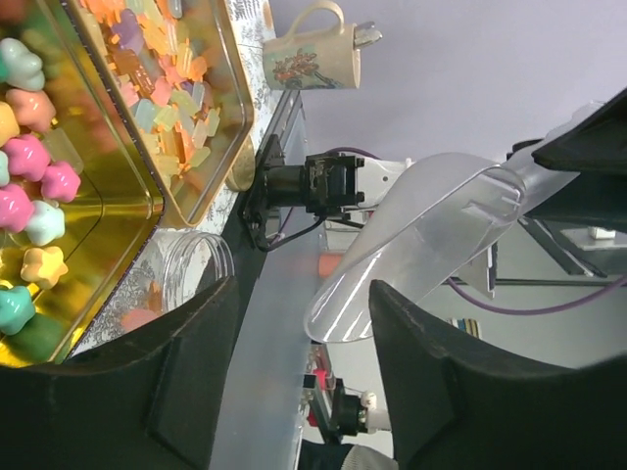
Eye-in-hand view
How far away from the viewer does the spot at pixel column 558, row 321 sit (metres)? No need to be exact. 2.69 metres
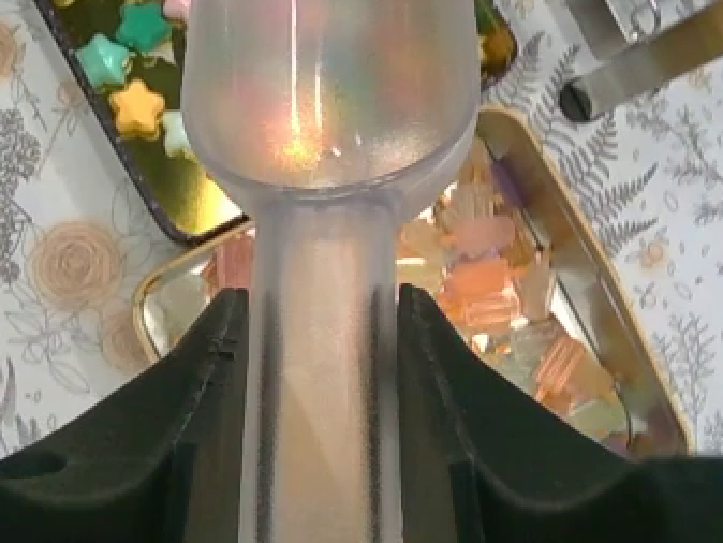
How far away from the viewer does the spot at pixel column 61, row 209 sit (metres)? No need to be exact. 0.37 metres
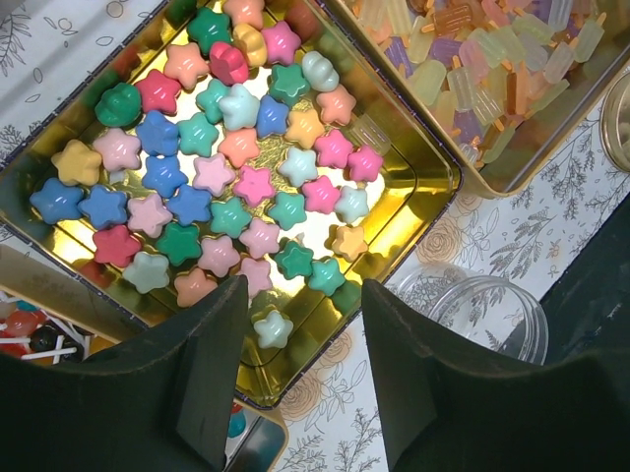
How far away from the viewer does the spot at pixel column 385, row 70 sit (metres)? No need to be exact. 0.19 metres
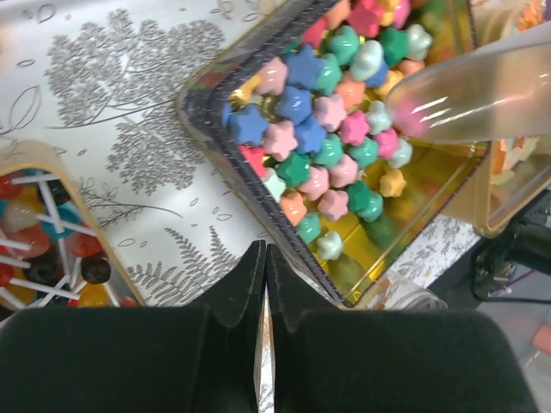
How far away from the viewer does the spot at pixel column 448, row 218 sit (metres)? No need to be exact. 0.37 metres
